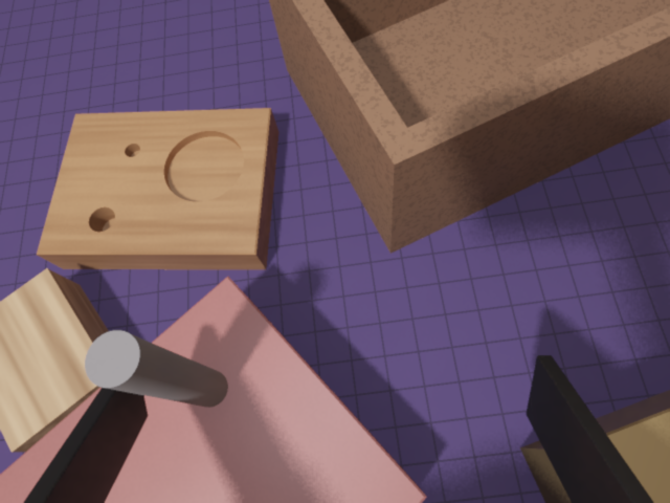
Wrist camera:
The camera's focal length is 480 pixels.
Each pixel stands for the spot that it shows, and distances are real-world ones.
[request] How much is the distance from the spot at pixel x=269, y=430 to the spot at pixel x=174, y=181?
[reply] approximately 93 mm
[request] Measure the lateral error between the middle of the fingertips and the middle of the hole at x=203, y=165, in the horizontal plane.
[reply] approximately 91 mm
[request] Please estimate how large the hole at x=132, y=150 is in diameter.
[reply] approximately 6 mm
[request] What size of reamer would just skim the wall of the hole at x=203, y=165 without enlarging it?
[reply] approximately 28 mm
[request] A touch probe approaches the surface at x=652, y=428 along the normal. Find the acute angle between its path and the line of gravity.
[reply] approximately 0 deg
